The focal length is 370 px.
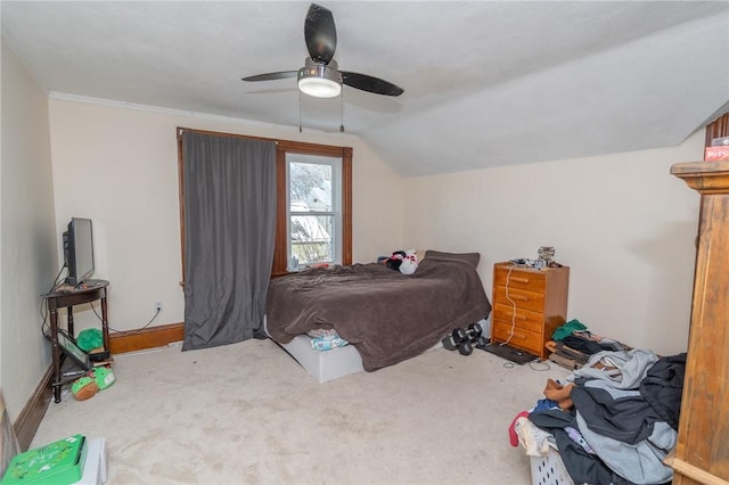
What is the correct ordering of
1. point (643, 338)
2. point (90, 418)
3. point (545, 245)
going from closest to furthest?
point (90, 418) < point (643, 338) < point (545, 245)

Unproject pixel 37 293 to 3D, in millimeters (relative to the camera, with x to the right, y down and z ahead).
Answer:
(-2252, 349, 2527)

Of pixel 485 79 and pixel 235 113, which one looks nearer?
pixel 485 79

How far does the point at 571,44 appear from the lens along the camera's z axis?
7.05ft

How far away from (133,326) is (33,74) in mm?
2183

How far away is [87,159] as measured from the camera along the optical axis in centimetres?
321

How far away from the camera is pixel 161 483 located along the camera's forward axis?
1779mm

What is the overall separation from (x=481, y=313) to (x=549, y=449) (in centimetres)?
238

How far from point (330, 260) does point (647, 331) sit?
10.7 feet

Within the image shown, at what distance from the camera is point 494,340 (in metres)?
3.57

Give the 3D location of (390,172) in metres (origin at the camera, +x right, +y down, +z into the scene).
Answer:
(0.35, -0.97, 5.07)

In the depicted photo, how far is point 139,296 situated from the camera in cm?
351

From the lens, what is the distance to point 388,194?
16.7 feet

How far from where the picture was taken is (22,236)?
2.30 metres

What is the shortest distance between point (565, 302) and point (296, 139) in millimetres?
3267

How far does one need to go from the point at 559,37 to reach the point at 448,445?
2.37m

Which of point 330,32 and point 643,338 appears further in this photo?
point 643,338

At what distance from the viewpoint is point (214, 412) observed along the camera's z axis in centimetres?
239

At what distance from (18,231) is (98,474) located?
1536 millimetres

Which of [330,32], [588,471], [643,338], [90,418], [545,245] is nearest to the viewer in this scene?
[588,471]

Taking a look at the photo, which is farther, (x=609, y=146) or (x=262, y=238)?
(x=262, y=238)

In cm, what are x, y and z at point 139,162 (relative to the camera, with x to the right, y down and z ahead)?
(-211, -75, 345)

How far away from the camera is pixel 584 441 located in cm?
140
